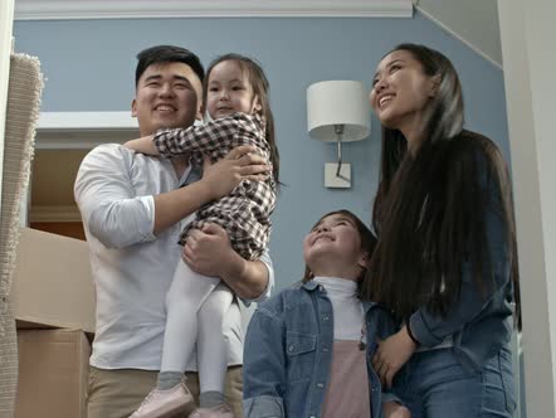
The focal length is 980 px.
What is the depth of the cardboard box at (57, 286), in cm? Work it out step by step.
Edge pixels: (52, 234), (52, 326)
Actual size ≈ 22.1 cm
Size in pixels = 326 - 234 = 92 px
Distance = focal length * actual size / size in pixels = 980 * 22.1 / 92 = 235.4 cm
